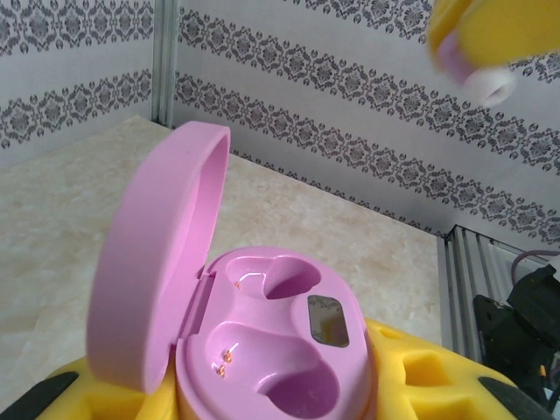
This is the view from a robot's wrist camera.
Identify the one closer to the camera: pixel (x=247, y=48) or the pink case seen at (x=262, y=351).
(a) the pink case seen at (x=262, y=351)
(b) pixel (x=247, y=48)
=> a
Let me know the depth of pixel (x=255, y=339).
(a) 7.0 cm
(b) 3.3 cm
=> a
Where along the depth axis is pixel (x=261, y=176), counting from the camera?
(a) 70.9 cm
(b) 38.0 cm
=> a
